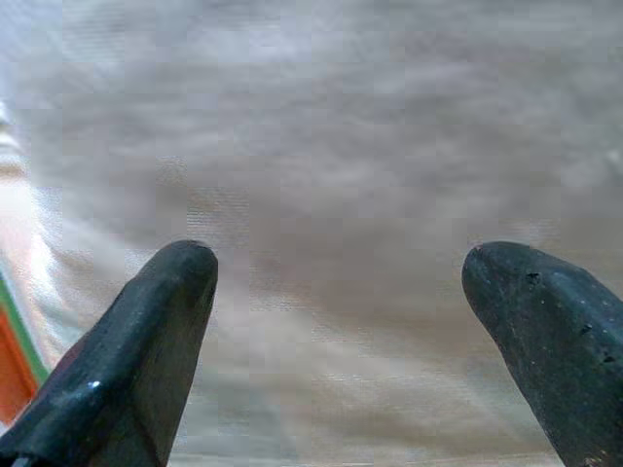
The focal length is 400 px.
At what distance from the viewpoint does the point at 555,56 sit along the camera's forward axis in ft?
0.377

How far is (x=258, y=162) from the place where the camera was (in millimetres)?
143

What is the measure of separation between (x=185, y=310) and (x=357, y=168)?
83mm

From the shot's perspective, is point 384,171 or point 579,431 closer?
point 579,431

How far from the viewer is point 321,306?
0.573 ft

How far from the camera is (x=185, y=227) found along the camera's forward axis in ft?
0.535

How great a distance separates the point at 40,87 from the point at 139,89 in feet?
0.135

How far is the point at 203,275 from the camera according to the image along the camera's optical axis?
3.48 inches

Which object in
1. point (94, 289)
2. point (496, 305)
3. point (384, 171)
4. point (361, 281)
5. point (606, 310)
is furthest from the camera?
point (94, 289)

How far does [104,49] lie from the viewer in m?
0.133

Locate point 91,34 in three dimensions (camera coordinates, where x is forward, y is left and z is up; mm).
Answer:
(131, 73, 64)

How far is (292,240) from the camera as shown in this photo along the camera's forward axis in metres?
0.158

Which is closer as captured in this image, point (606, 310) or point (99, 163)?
point (606, 310)

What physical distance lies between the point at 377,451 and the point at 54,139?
0.218 metres

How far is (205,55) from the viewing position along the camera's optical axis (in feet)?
0.419

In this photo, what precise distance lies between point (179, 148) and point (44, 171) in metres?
0.069

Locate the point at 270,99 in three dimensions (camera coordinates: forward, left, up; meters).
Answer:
(0.131, 0.013, 0.043)
